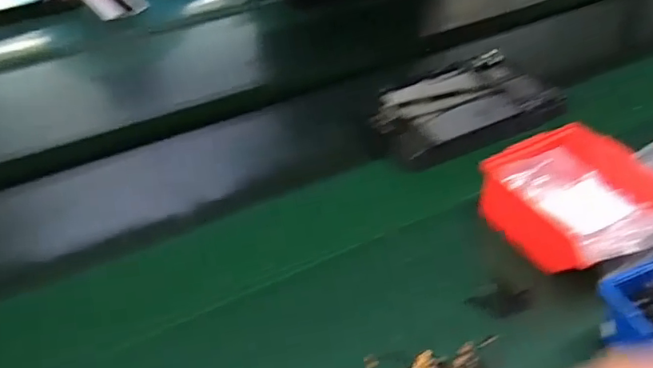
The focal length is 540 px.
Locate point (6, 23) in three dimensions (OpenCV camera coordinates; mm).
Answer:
(-618, -310, 1050)

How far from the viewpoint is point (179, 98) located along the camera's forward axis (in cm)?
140.6

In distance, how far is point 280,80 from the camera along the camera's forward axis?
1175 mm

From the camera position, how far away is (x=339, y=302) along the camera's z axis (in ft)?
1.69

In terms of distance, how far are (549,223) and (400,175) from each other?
0.604 ft

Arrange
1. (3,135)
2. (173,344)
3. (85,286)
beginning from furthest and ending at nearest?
1. (3,135)
2. (85,286)
3. (173,344)

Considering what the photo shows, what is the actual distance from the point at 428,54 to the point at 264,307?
0.85m

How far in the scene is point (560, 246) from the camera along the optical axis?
1.531 ft

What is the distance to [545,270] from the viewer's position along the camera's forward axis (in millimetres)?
482

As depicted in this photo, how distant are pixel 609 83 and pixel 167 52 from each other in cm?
103.2

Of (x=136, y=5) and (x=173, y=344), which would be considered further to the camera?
(x=136, y=5)

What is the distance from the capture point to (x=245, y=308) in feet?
1.62

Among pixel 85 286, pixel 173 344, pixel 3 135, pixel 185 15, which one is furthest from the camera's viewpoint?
pixel 185 15

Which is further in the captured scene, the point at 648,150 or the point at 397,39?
the point at 397,39

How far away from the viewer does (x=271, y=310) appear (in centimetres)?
49.9

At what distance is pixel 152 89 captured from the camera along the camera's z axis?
136.7 cm

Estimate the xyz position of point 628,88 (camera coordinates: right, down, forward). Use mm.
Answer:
(648, -205, 1167)

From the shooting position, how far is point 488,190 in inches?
20.35

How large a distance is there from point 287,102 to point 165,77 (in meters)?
0.37

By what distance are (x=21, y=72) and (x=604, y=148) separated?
1097mm

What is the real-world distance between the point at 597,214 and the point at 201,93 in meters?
1.12

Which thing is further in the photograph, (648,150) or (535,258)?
(648,150)

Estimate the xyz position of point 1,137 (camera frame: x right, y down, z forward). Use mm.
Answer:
(-682, -98, 1140)
